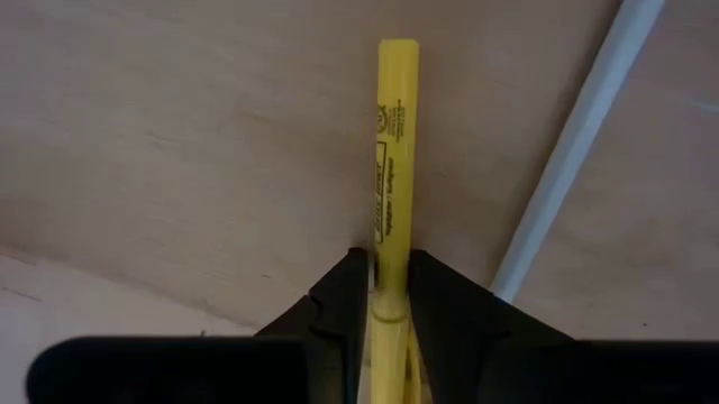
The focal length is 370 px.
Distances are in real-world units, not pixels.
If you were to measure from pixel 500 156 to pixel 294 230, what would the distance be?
2.22 inches

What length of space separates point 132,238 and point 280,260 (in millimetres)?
45

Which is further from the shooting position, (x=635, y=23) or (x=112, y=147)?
(x=112, y=147)

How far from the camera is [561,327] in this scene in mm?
105

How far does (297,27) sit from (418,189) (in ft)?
0.153

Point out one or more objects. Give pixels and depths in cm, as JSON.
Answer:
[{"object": "yellow marker-like stick", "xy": [396, 146], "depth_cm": 8.3}, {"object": "white pencil", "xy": [573, 146], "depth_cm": 8.1}]

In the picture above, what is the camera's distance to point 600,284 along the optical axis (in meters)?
0.098

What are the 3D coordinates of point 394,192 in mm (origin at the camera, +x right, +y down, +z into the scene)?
(8, -3, 87)

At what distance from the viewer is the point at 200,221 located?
0.333 feet

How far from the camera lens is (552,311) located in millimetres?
103

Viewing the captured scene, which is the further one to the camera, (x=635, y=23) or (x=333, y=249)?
(x=333, y=249)

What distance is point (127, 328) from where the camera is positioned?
0.399 feet

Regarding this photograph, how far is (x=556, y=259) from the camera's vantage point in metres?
0.096

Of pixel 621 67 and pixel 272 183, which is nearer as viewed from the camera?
pixel 621 67

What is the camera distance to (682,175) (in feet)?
0.277

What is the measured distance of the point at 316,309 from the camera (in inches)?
2.66

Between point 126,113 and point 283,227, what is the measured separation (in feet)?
0.159

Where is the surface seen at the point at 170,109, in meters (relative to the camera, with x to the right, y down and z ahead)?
(-0.047, -0.024, 0.089)
